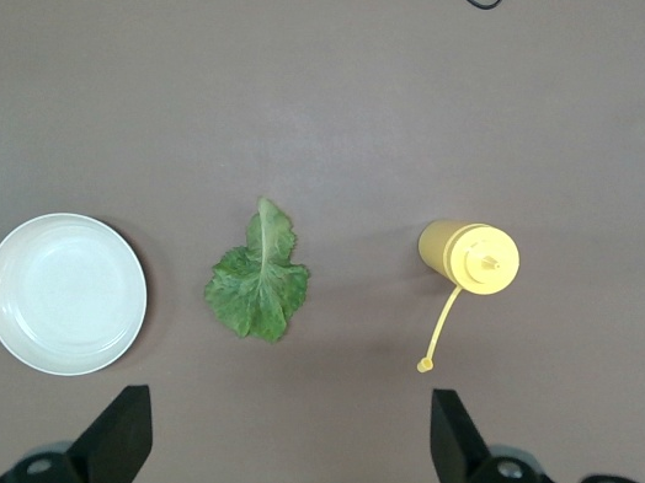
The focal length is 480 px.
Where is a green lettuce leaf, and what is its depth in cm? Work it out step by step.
Pixel: (256, 288)
Endpoints: (230, 327), (294, 233)
Span in the image = sqrt((294 - 230)^2 + (327 - 233)^2) = 114 px
True span ≈ 13.9 cm
Depth = focal length * true span / span in the image = 480 * 13.9 / 114 = 58.5 cm
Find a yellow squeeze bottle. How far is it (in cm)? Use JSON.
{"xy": [475, 256], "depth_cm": 41.7}
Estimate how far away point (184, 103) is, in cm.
58.3
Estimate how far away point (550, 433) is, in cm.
59.5
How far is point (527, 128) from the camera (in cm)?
57.9
